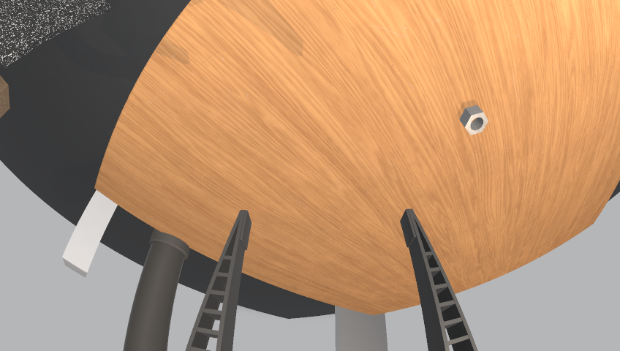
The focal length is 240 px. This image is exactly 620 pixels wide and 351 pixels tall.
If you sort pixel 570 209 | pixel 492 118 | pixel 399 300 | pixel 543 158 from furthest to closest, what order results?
pixel 399 300 → pixel 570 209 → pixel 543 158 → pixel 492 118

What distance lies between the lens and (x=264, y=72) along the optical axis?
7.29 inches

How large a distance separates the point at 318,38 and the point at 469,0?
0.13m

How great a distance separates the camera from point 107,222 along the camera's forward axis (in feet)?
3.67

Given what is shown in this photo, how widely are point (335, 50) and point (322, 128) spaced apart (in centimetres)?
7.8

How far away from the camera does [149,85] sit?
0.19 m

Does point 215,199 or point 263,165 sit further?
point 215,199

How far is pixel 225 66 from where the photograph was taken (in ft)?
0.59

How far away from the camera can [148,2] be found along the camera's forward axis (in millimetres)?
708

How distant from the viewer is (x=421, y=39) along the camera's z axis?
0.513ft

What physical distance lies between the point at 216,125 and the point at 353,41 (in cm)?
15.1

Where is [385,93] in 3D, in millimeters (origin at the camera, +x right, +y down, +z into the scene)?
(67, -72, 196)

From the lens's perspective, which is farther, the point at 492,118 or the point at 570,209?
the point at 570,209

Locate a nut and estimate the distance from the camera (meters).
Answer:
(477, 123), 0.203 meters

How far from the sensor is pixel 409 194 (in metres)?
0.29

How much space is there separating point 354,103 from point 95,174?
2.40m

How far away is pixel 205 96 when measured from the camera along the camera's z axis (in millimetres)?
200

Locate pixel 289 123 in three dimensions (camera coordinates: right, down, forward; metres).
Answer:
(-0.020, -0.049, 0.223)
